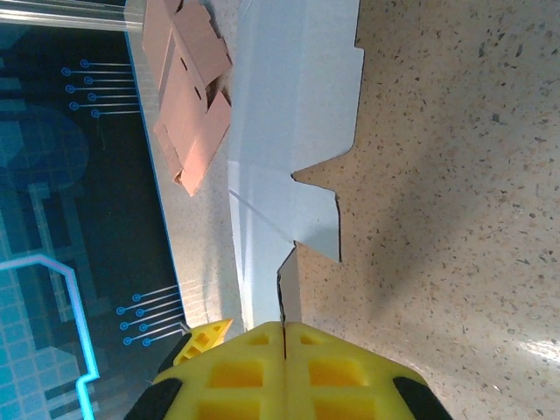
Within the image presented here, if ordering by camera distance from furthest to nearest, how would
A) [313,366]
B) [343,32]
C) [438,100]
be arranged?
[438,100] → [343,32] → [313,366]

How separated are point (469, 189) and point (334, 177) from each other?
0.104 metres

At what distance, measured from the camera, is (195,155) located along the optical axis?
48.5 cm

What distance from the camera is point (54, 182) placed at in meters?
0.717

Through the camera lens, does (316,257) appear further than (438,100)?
Yes

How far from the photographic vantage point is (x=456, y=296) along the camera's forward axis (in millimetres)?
193

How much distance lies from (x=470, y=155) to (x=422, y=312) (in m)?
0.102

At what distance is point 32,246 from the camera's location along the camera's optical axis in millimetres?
694

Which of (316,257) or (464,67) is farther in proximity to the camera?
(316,257)

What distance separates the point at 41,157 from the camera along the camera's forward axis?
70.6 cm

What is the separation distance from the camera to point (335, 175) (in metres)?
0.259

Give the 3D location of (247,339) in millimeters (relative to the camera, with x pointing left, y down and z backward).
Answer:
(8, 29, -79)

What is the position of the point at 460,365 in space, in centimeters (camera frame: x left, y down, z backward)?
(-10.5, 8.9, -19.8)

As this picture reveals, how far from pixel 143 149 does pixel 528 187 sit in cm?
80.6

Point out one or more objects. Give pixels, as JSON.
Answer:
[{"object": "box", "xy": [289, 105]}]

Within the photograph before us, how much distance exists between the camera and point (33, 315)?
27.20 inches

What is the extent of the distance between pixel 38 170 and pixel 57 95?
0.164 metres

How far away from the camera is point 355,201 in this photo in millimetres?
246
